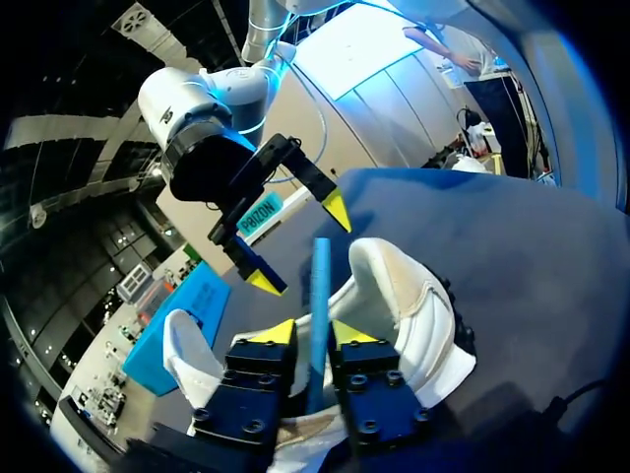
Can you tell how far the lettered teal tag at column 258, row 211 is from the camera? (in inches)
About 66.0 in from the camera.

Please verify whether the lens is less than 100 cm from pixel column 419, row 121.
no

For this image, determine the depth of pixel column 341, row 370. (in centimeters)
Around 7.3 cm.

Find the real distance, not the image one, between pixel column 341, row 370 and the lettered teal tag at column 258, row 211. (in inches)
I'd say 66.8 in.

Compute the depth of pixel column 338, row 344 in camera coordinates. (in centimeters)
Roughly 8.5 cm from the viewpoint.

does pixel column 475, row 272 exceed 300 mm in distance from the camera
no

